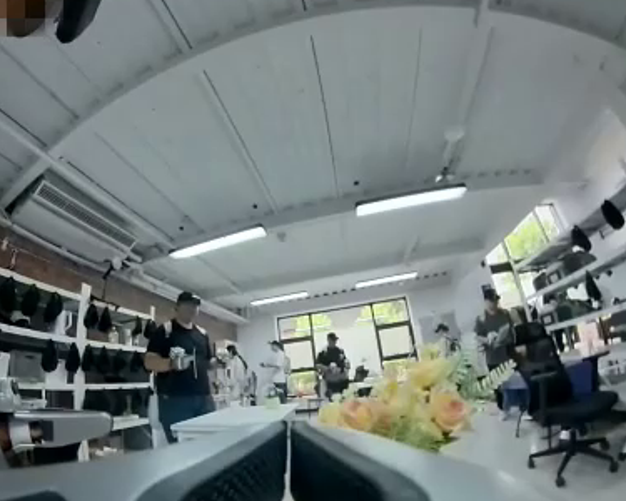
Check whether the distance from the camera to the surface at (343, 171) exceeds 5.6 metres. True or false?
false
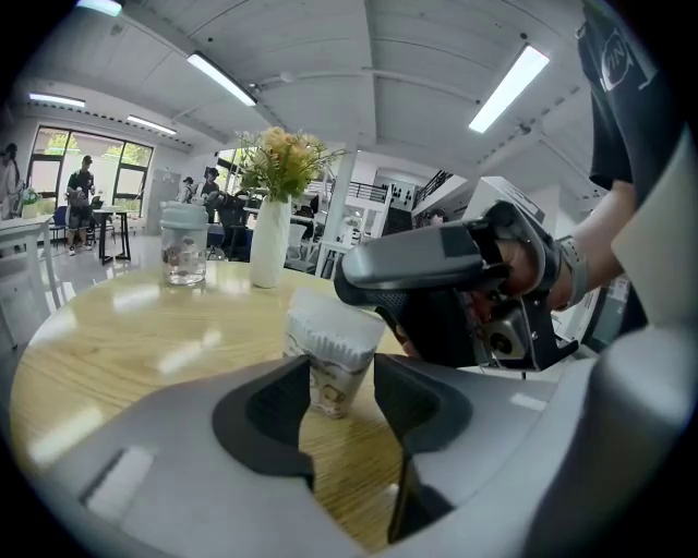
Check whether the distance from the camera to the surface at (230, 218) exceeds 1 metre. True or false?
true
